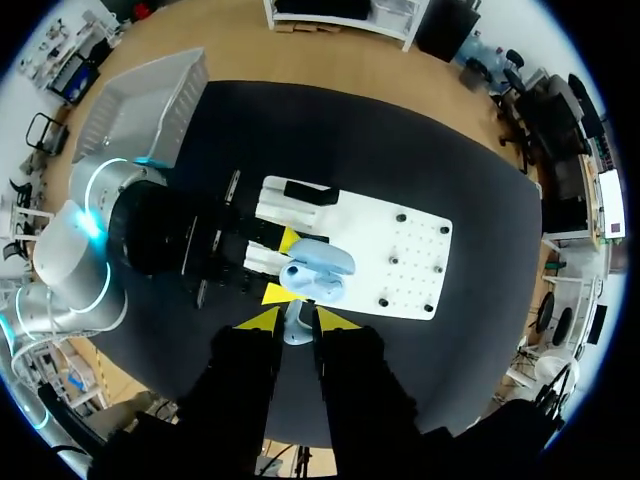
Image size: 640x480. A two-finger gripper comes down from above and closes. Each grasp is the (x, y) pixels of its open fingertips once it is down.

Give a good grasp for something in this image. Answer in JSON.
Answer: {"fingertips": [[307, 212], [313, 182]]}

